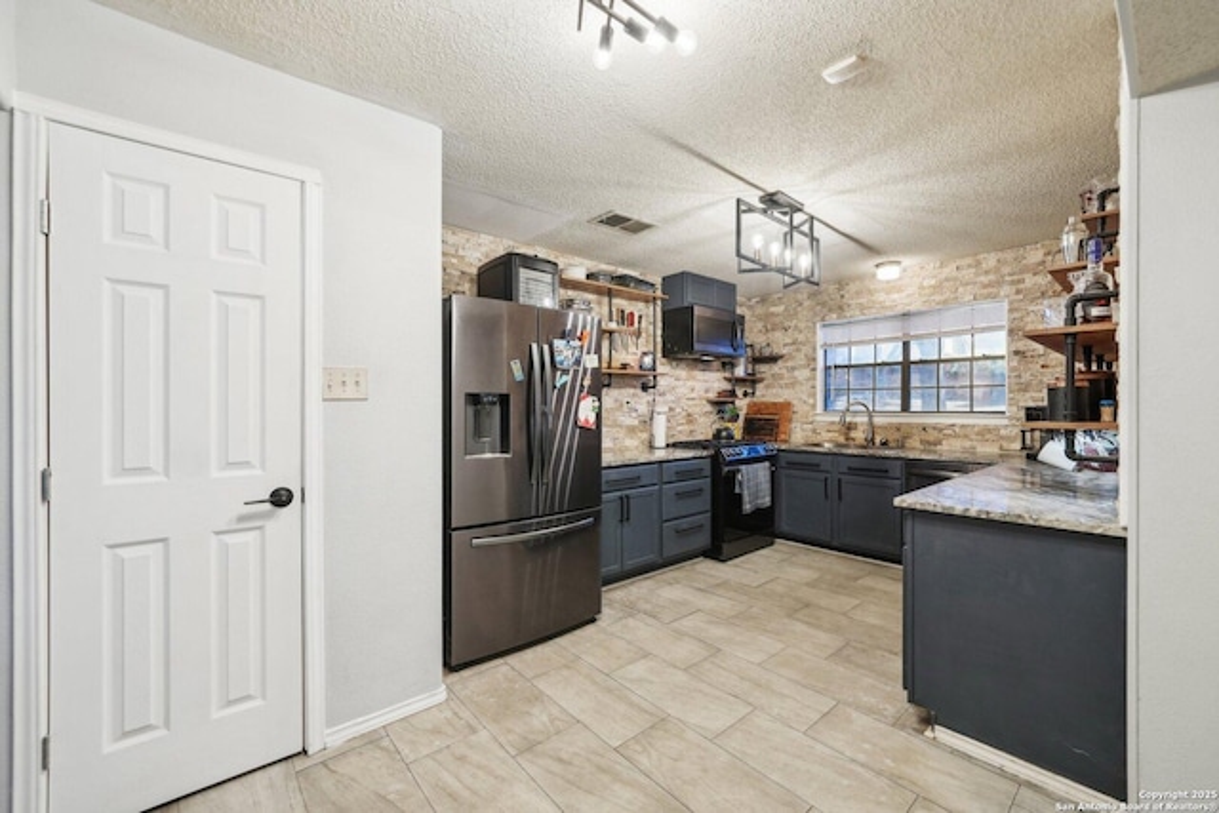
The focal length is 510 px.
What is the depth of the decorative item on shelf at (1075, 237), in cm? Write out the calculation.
Endpoints: (1075, 215), (1069, 264)
Physical span ≈ 22.9 cm
Apparent span = sqrt((1075 - 1069)^2 + (264 - 215)^2) = 49 px
Distance = focal length * physical span / apparent span = 510 * 22.9 / 49 = 238.3 cm
